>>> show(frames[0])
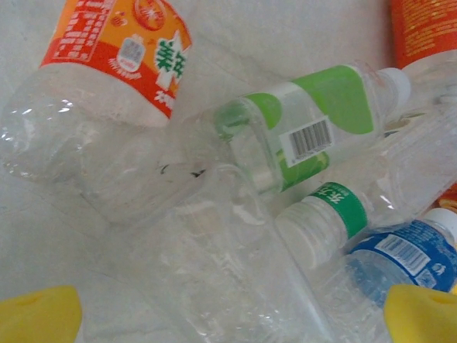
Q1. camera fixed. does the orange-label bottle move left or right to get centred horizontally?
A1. right

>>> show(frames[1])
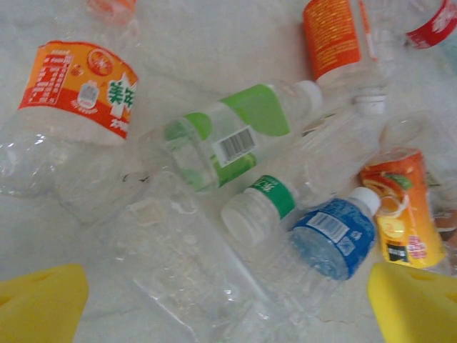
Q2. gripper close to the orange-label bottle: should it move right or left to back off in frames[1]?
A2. right

